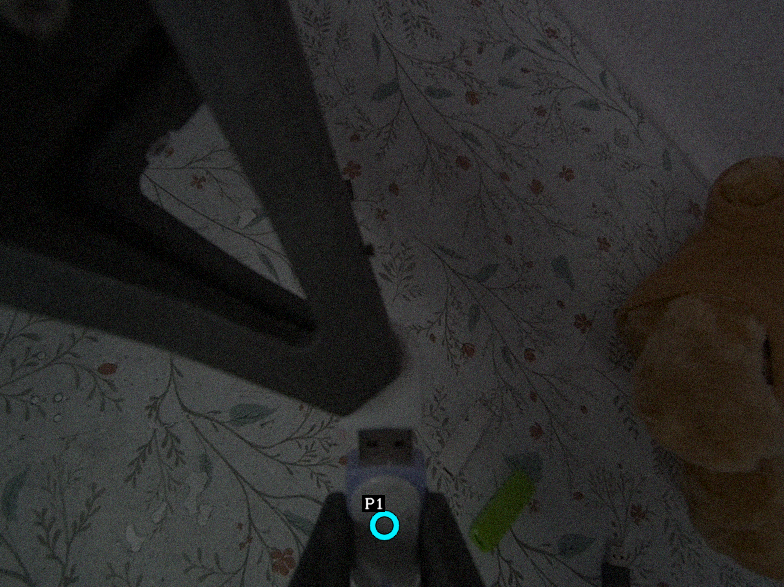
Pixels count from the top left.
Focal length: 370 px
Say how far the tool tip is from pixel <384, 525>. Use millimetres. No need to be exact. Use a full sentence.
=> From the fingertips, the distance to pixel <384, 525> comes to 11 mm.
